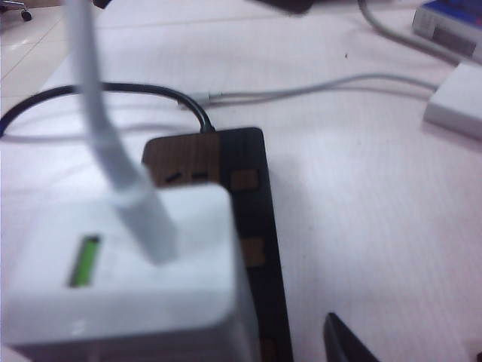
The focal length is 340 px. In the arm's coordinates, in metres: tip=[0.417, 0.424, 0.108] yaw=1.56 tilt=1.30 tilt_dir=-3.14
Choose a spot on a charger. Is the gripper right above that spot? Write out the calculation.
Charger: at (129, 280)
Going straight down, the gripper lands at: (213, 313)
Gap right in the image ≈ -0.014 m
Gap up in the image ≈ -0.004 m
Image right, in the arm's axes = (cos(yaw), sin(yaw)) = (cos(1.56), sin(1.56)) = (0.011, 1.000)
Image up, in the arm's axes = (-sin(yaw), cos(yaw)) = (-1.000, 0.011)
Move = gap right × image right + gap up × image up = -0.014 × (0.011, 1.000) + (-0.004) × (-1.000, 0.011) = (0.004, -0.014) m
Goal = tip + move = (0.417, 0.424) + (0.004, -0.014) = (0.421, 0.410) m
Length of the move = √(0.004² + (-0.014)²) = 0.015 m
Lined up (within 0.02 m)? 0.015 < 0.02, so yes
